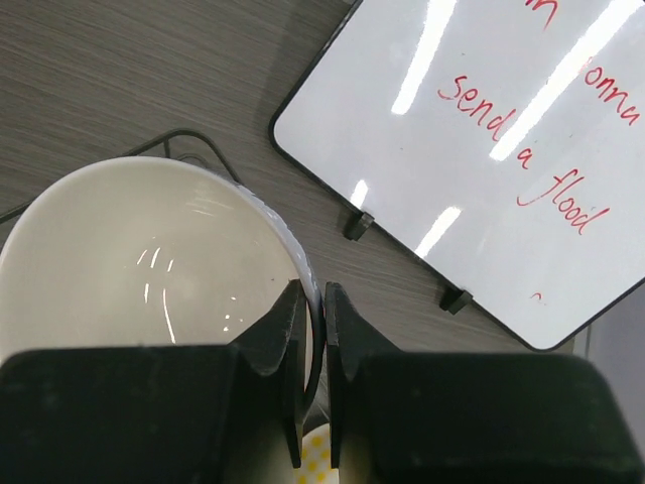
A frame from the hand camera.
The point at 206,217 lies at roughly 139 millimeters from the camera.
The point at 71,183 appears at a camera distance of 120 millimeters.
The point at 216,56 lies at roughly 403 millimeters from the camera.
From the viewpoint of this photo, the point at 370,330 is 94 millimeters away.
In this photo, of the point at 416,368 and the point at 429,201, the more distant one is the point at 429,201.
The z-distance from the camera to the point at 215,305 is 152 millimeters.
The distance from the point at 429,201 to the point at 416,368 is 386 millimeters.
